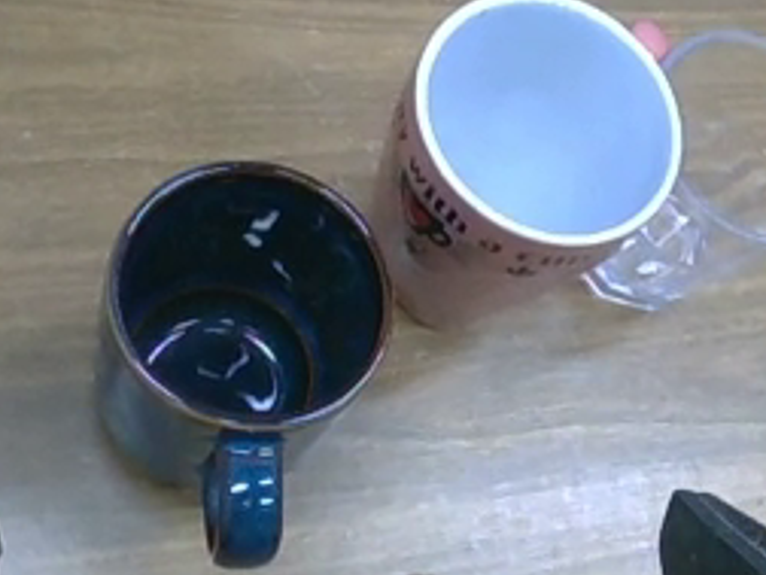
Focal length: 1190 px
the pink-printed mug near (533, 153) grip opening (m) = 0.08
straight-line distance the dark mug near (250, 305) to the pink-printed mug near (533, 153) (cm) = 9
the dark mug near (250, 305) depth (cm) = 32
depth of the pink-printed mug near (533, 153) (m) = 0.33
